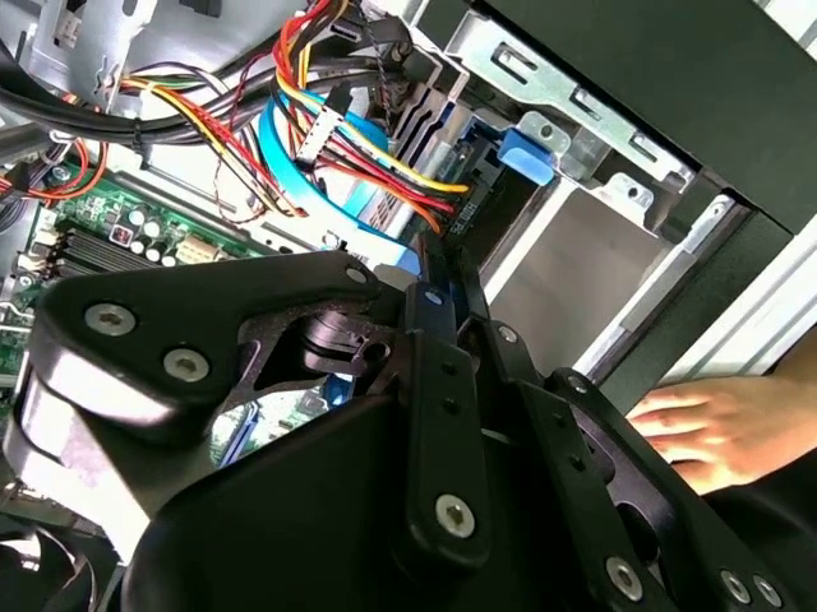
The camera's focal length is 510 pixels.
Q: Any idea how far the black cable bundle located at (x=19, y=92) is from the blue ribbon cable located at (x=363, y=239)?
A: 14.8 centimetres
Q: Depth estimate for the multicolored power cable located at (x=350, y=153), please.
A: 14.2 centimetres
